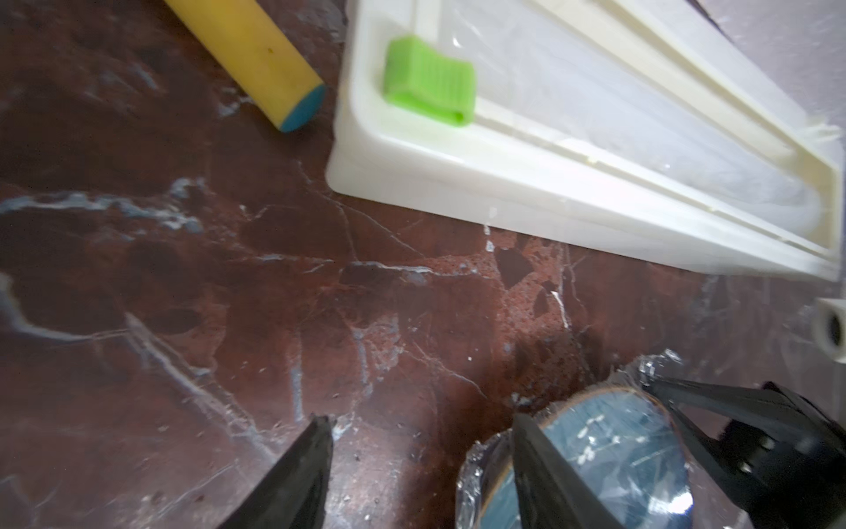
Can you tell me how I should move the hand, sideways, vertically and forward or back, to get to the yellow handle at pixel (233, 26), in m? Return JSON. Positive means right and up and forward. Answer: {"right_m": -0.063, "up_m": 0.110, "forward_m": 0.061}
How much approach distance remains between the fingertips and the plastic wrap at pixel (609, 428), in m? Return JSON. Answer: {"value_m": 0.044}
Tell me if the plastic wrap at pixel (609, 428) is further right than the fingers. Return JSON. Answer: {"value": true}
